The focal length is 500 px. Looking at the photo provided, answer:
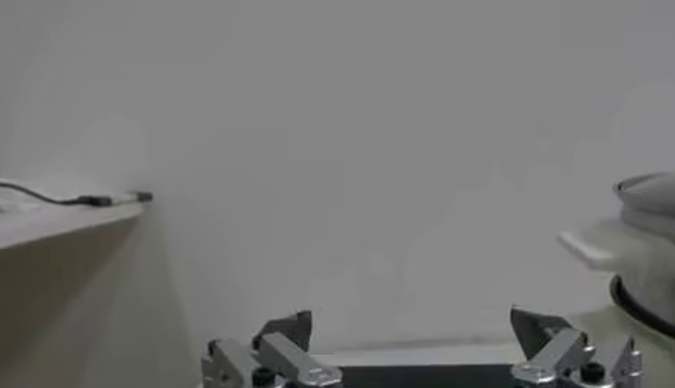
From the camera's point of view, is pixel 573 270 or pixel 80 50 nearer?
pixel 573 270

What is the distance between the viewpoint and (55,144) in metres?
0.688

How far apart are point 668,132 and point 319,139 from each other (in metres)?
0.435

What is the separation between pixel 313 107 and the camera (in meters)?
0.637

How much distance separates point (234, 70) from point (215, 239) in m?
0.219

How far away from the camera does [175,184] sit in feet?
2.198

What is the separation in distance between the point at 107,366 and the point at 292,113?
0.424 m

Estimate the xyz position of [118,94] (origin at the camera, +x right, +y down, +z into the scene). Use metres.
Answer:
(-0.281, -0.129, 0.672)

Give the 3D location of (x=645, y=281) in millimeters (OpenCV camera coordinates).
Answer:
(170, 48, 257)

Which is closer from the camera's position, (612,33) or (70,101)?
(612,33)

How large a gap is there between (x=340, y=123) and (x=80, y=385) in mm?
504

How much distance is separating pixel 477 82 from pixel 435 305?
0.949 feet

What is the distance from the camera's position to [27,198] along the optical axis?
65.1 centimetres

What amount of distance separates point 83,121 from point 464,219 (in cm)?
51.1

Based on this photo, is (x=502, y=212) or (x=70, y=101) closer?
(x=502, y=212)

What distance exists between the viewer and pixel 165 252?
2.226ft

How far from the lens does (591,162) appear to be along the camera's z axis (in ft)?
1.941

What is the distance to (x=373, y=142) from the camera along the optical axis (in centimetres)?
62.9

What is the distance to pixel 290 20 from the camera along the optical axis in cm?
63.3

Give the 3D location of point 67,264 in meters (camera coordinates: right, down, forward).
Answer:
(-0.359, 0.095, 0.697)

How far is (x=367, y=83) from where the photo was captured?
624 millimetres
